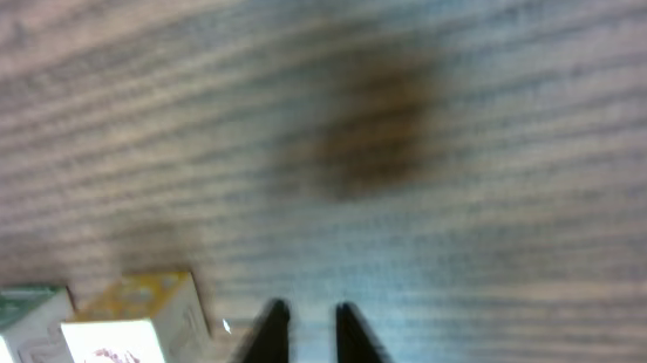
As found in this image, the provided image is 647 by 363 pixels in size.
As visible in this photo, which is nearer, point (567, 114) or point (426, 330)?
point (567, 114)

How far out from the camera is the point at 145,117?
0.404 ft

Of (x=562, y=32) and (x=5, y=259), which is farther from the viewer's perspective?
(x=5, y=259)

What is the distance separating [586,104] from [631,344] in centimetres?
8.3

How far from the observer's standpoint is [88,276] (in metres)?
0.145

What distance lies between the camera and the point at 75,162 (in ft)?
0.431

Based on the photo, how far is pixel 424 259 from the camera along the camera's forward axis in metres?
0.125

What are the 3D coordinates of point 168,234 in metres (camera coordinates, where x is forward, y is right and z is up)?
(0.135, -0.055, -0.019)

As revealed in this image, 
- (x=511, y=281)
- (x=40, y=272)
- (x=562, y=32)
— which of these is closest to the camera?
(x=562, y=32)

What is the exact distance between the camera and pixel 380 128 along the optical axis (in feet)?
0.376

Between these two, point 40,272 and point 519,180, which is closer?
point 519,180

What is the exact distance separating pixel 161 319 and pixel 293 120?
75mm

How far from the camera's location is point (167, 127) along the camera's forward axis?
0.404ft

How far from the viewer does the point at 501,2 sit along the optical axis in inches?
3.95

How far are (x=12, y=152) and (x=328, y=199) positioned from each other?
113 mm

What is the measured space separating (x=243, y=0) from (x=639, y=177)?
4.94 inches

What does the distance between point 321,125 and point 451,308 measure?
76mm

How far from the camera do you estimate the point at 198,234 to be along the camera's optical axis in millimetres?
133

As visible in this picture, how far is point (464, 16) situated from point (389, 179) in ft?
0.165

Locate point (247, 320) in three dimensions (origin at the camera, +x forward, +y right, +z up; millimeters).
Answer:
(142, -28, -52)

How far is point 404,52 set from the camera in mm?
107

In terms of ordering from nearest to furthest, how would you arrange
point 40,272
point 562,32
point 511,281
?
point 562,32, point 511,281, point 40,272

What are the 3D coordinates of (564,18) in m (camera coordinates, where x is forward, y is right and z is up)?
(0.100, 0.064, 0.043)
